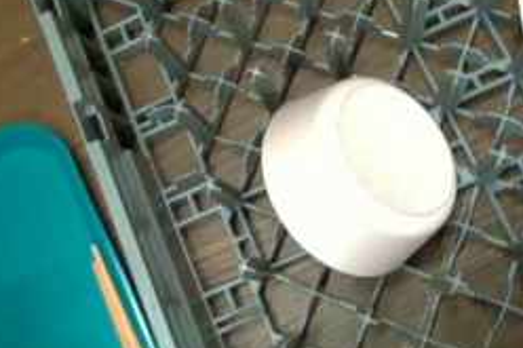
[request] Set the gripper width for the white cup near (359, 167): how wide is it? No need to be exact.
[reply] 11 centimetres
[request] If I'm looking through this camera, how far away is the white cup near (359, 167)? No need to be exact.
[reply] 36 centimetres
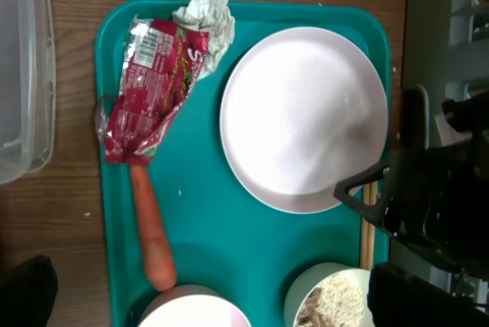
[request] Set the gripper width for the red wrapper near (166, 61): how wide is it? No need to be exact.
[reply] 6 centimetres
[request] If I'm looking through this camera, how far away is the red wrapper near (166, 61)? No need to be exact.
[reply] 29 centimetres
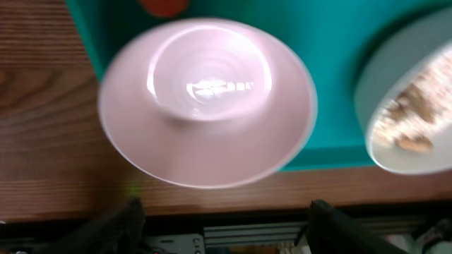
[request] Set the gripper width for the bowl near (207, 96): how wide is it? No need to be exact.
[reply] 11 centimetres
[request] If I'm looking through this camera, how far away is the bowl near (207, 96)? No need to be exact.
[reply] 17 centimetres
